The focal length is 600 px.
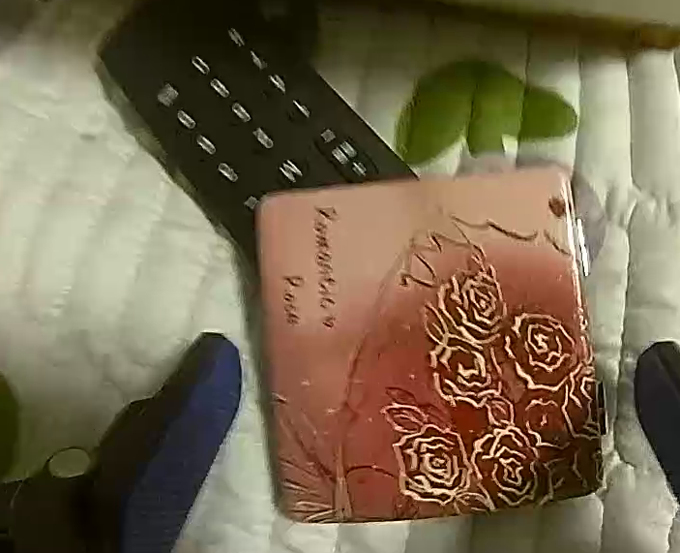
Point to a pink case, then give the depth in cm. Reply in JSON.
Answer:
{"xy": [440, 346], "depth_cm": 11.6}

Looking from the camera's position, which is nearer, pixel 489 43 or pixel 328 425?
pixel 328 425

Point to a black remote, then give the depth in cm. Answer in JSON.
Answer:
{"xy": [246, 112], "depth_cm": 13.7}

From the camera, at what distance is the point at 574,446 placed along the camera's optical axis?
0.110m

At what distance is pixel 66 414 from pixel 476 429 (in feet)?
0.299

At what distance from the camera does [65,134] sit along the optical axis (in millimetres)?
147

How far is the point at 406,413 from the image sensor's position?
11.7cm

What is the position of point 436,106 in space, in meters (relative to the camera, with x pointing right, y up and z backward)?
(0.025, 0.044, -0.148)

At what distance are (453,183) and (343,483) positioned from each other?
66mm

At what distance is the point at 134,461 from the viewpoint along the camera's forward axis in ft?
0.265

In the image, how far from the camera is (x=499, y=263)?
0.374 feet

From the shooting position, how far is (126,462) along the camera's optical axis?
3.17 inches

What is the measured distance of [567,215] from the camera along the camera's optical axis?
0.112m

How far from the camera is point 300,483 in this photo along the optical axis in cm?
12.2

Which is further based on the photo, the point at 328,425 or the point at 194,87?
the point at 194,87

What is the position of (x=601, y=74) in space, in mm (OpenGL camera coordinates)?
(69, 53, -141)

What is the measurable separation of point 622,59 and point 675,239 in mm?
54

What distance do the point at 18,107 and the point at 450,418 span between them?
13.9 cm

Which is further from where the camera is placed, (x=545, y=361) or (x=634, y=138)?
(x=634, y=138)
